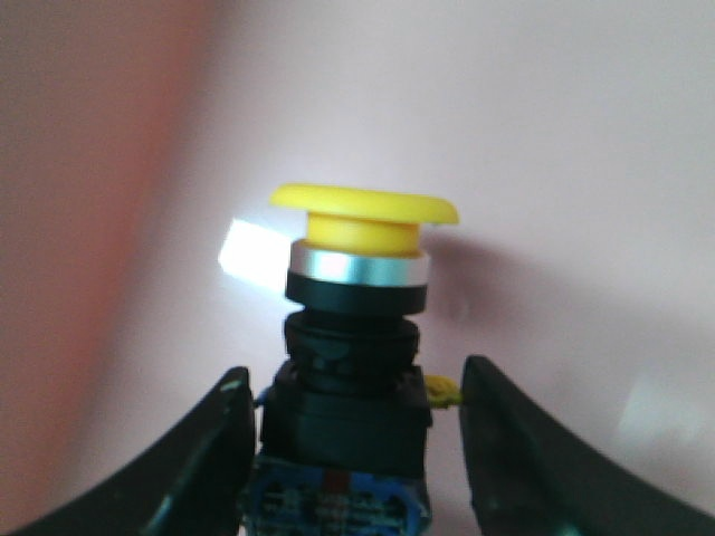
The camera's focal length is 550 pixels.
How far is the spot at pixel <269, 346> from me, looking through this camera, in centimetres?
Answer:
16.4 centimetres
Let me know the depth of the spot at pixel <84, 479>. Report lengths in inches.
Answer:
6.5 inches
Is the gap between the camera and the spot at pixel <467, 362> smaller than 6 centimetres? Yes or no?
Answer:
no
